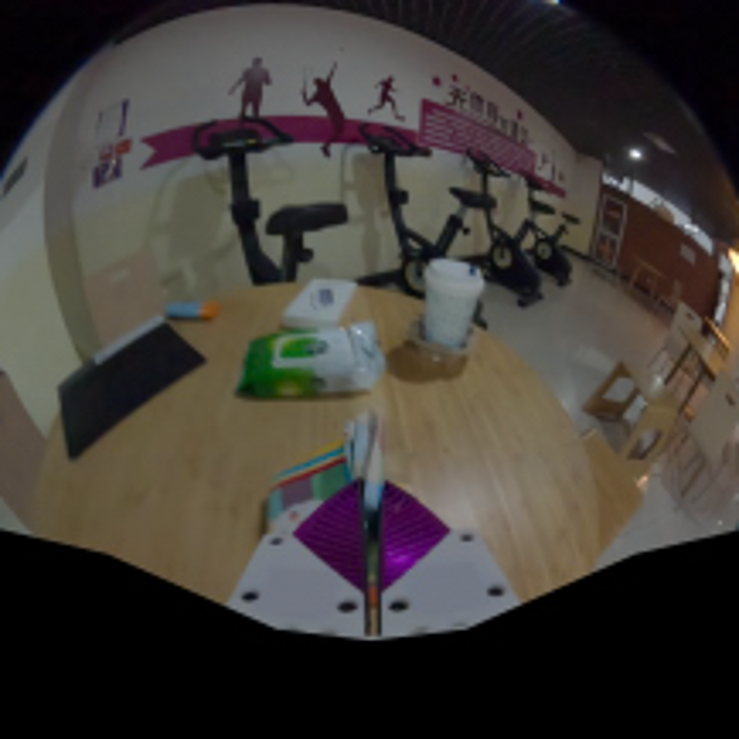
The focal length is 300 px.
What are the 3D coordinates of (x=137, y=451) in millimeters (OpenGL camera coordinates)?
(-316, -111, -300)

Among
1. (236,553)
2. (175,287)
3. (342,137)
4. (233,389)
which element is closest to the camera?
(236,553)

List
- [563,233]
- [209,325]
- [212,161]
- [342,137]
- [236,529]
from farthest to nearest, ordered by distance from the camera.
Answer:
[563,233], [342,137], [212,161], [209,325], [236,529]

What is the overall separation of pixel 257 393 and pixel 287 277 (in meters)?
0.87

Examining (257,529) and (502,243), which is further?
(502,243)

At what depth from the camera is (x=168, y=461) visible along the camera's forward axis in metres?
0.30

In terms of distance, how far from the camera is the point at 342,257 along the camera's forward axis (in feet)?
7.63

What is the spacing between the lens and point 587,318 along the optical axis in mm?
2758

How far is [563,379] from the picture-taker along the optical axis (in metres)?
1.86

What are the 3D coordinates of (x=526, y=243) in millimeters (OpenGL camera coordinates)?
(2525, 2039, -4022)

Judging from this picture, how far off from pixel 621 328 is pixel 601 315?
0.35 m

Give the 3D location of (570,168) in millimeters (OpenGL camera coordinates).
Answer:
(4405, 4429, -4156)

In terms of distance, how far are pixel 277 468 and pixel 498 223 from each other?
420.1cm

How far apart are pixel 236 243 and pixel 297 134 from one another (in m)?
0.88

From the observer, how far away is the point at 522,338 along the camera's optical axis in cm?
226.0

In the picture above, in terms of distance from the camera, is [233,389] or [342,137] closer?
[233,389]

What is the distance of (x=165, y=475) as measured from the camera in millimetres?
282

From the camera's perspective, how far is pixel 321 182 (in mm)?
1840

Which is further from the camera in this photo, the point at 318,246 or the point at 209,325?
the point at 318,246

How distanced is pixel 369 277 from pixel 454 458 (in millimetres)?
2452

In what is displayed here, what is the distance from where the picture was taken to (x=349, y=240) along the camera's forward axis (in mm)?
2270

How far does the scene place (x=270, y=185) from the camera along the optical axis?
1.63 m

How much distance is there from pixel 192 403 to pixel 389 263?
2552mm
